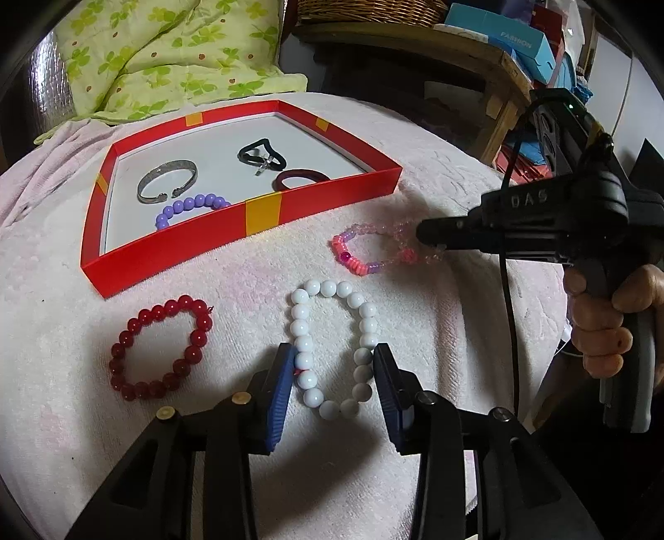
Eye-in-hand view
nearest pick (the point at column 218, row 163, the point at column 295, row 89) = point at column 218, row 163
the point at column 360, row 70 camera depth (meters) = 0.816
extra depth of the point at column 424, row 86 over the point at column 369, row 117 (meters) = 0.215
